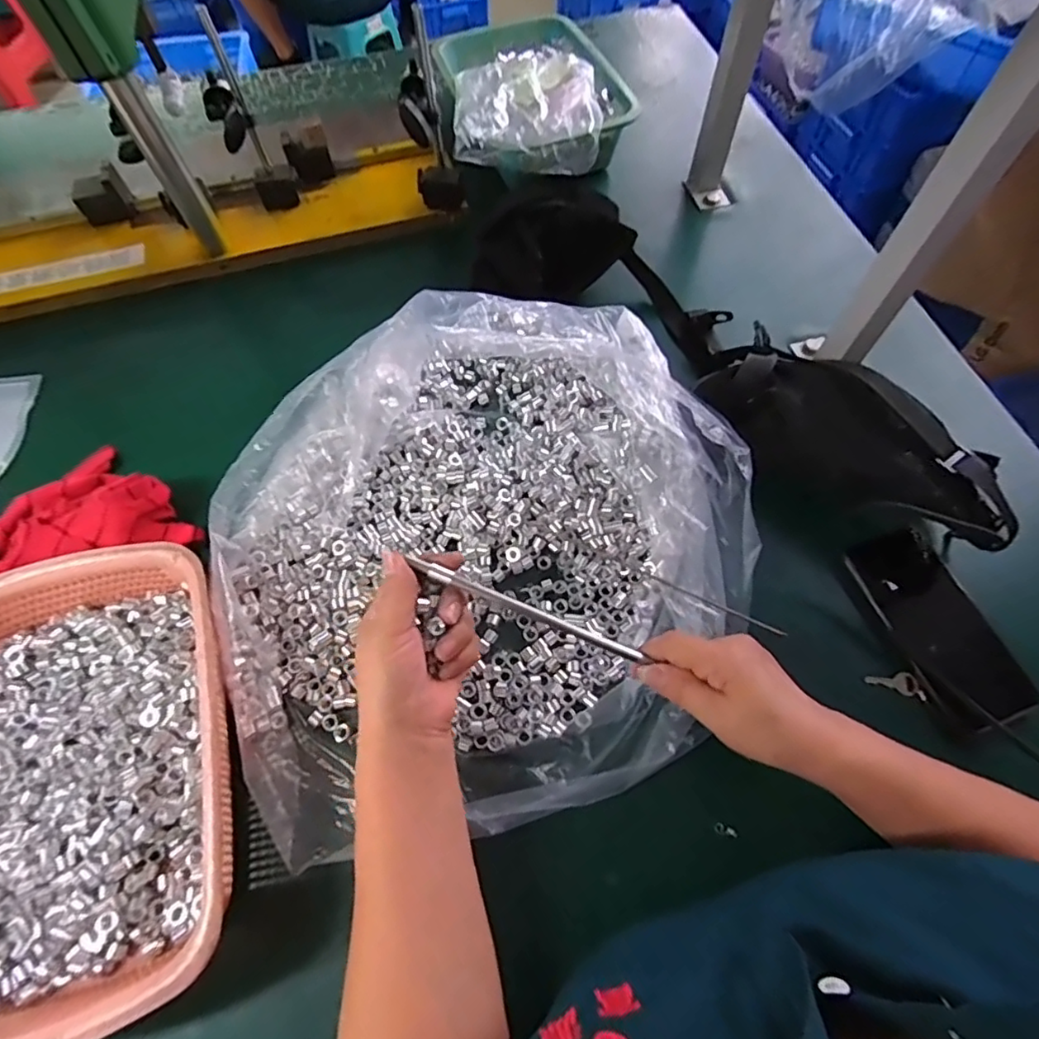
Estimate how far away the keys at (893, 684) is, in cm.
45.2
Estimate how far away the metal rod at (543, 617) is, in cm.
40.5
